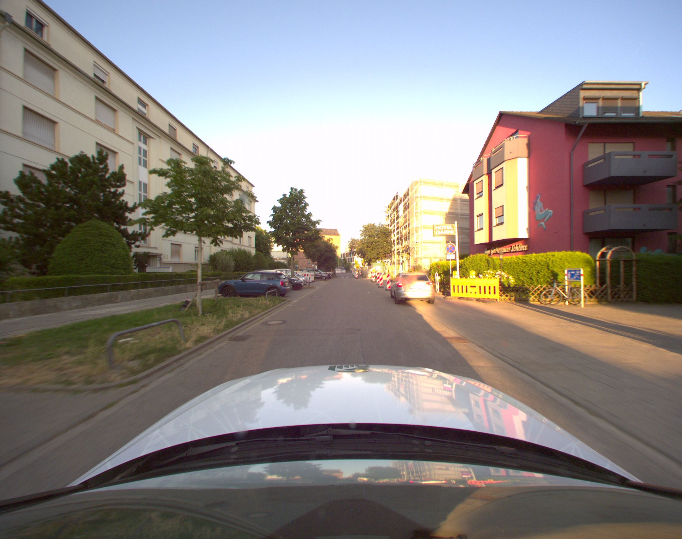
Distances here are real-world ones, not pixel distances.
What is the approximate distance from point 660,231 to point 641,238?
1.12 meters

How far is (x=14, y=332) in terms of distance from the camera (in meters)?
6.19

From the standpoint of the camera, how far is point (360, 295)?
15.8 metres

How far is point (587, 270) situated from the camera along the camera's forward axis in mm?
11302

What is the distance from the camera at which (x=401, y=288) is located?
36.1 feet

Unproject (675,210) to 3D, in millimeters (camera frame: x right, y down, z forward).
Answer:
(17365, -2980, 13463)

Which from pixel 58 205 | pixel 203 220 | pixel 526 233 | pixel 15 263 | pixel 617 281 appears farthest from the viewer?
pixel 526 233

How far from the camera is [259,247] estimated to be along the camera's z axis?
59.0m

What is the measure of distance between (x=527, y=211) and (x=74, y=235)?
25.9m

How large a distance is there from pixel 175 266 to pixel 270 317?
69.4 feet

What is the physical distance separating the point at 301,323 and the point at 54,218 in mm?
13027

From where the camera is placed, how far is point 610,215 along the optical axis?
44.2 feet

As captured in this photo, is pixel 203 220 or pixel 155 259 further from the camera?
pixel 155 259

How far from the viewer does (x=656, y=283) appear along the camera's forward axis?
10.4 m

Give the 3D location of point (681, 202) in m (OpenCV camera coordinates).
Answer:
(18.27, -3.54, 13.90)

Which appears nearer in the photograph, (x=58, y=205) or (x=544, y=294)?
(x=544, y=294)

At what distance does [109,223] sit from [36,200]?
8.47 feet

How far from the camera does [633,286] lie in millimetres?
10902

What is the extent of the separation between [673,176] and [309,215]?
21.9m

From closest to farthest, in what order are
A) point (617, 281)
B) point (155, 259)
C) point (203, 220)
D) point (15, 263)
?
1. point (203, 220)
2. point (15, 263)
3. point (617, 281)
4. point (155, 259)

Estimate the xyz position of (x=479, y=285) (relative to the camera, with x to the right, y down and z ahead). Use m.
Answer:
(6.37, 0.80, 12.13)

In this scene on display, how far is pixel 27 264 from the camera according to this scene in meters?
11.1
